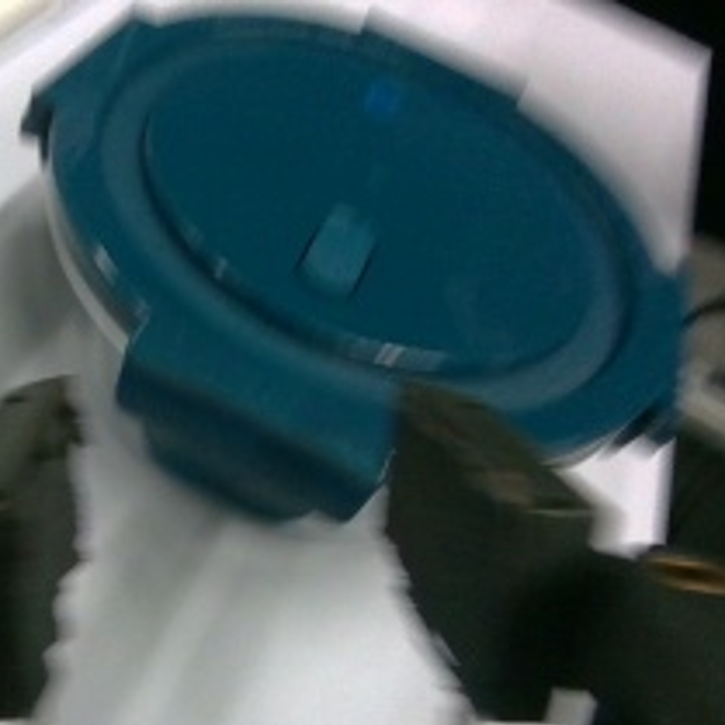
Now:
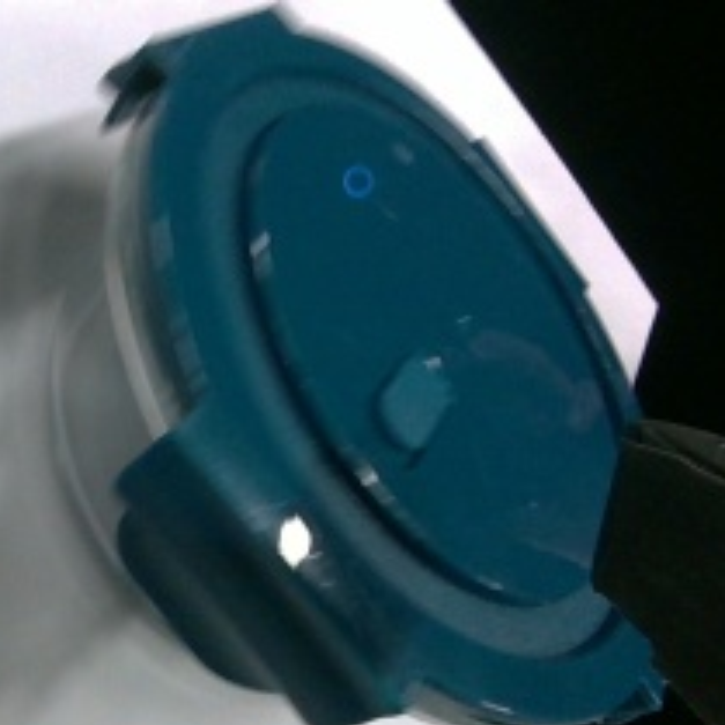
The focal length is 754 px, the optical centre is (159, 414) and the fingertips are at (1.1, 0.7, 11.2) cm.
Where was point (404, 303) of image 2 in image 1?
[314, 181]
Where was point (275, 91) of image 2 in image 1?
[155, 74]
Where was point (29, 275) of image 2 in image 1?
[49, 303]
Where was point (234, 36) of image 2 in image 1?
[104, 54]
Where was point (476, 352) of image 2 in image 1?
[393, 189]
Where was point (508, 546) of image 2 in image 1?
[476, 320]
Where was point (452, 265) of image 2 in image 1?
[358, 133]
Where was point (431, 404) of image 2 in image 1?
[357, 245]
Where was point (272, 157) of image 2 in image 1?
[158, 125]
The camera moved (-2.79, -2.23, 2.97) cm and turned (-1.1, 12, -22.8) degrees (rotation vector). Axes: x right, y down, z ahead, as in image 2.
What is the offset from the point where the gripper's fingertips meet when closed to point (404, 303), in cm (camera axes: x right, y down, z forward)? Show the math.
In image 1: (314, 181)
Lens distortion: small
Corrected for the turn = (314, 181) rotated by (1.1, -12, 22.8) degrees = (237, 219)
Disparity in x = 237 - 404 = -167 px
Pixels from centre = 237 - 159 = 78 px
Depth = (focal length * move right - pixels from centre * move ahead) / disparity = (754 * (-2.79) - 78 * 2.97) / (-167) = (-2103.66 - 231.66) / (-167) = -2335.32 / (-167) = 14.0 cm
Right of the camera = (x - centre x) * depth / focal length = (404 - 159) * 14.0 / 754 = 4.5 cm
Down from the camera = (y - centre y) * depth / focal length = (303 - 414) * 14.0 / 754 = -2.1 cm
Offset = (right, down, depth) - fingertips = (4.5, -2.1, 14.0) - (1.1, 0.7, 11.2) = (3.4, -2.8, 2.8) cm
If I closed now, would that point be between the fingertips? no
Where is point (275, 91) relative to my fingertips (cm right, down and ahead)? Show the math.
In image 1: (155, 74)
Lens distortion: small
Corrected for the turn = (155, 74) rotated by (1.1, -12, 22.8) degrees = (137, 49)
Disparity in x = 137 - 275 = -138 px
Pixels from centre = 137 - 159 = -22 px
Depth = (focal length * move right - pixels from centre * move ahead) / disparity = (754 * (-2.79) - (-22) * 2.97) / (-138) = (-2103.66 - (-65.34)) / (-138) = -2038.32 / (-138) = 14.8 cm
Right of the camera = (x - centre x) * depth / focal length = (275 - 159) * 14.8 / 754 = 2.3 cm
Down from the camera = (y - centre y) * depth / focal length = (91 - 414) * 14.8 / 754 = -6.3 cm
Offset = (right, down, depth) - fingertips = (2.3, -6.3, 14.8) - (1.1, 0.7, 11.2) = (1.2, -7.0, 3.6) cm
If I closed now, would that point be between the fingertips? no
